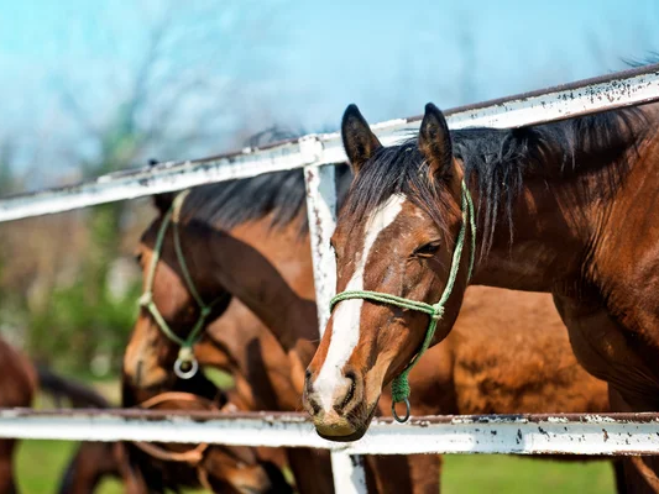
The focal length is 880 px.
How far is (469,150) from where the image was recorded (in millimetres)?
2552

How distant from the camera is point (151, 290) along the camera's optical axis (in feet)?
14.3

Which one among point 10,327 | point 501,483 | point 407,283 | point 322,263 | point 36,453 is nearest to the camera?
point 407,283

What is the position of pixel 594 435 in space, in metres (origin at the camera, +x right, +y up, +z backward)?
(0.73, -0.52, -2.42)

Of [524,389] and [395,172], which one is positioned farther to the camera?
[524,389]

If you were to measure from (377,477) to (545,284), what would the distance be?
1.37 meters

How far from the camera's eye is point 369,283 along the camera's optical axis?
2.27m

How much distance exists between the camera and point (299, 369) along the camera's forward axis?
3827 millimetres

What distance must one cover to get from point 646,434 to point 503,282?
612 mm

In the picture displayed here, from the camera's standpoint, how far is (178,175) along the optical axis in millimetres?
3417

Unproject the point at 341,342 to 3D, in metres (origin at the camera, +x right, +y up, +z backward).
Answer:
(0.03, -0.24, -2.17)

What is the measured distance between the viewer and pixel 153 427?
340 cm

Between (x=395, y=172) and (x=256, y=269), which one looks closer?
(x=395, y=172)

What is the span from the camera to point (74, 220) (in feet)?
95.0

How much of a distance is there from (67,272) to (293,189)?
82.3 ft

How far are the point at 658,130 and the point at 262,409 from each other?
2598mm

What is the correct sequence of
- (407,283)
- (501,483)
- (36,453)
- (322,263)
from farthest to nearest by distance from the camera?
(36,453) → (501,483) → (322,263) → (407,283)

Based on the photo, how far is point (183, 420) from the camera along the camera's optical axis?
3.34 metres

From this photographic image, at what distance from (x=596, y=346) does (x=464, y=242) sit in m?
0.65

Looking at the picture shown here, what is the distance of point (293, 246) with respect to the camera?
159 inches

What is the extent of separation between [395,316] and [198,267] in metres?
2.17

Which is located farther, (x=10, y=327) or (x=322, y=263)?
(x=10, y=327)

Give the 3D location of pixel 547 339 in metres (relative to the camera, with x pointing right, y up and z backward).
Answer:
(0.93, -0.39, -3.74)
